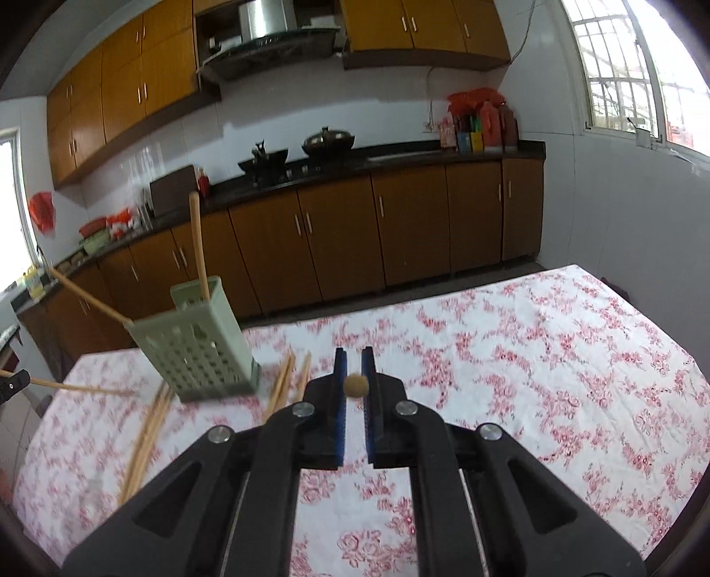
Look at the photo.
* **the spot at pixel 432,442 observed depth:** 0.06 m.
* **the spot at pixel 263,270 range from camera:** 1.47 m.
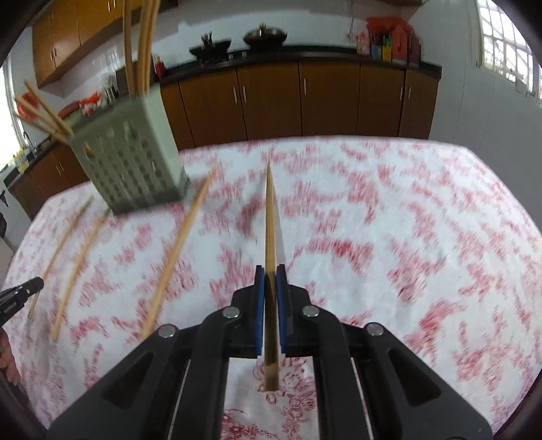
* **the spot at pixel 395,161 observed depth:** 0.28 m.
* **the spot at pixel 259,135 range from camera:** 1.35 m.
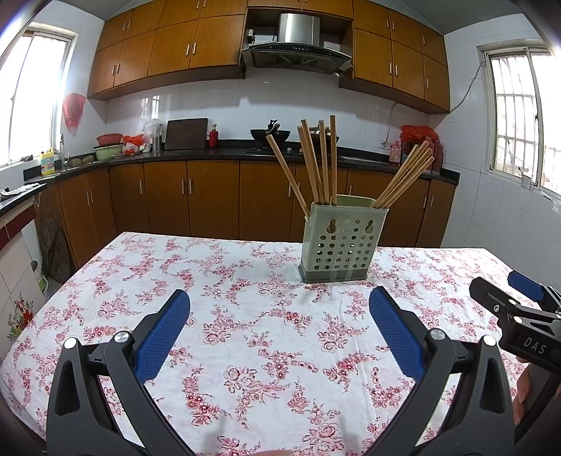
* **the spot at pixel 413,121 observed depth:** 1.82 m.
* **the spot at pixel 217,166 range from camera:** 1.39 m.
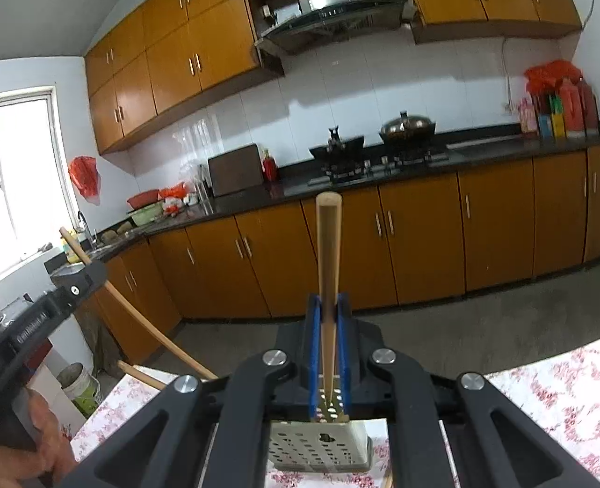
* **the spot at pixel 299,75 observed depth:** 1.66 m.
* **the spot at pixel 170,246 range from camera:** 1.73 m.
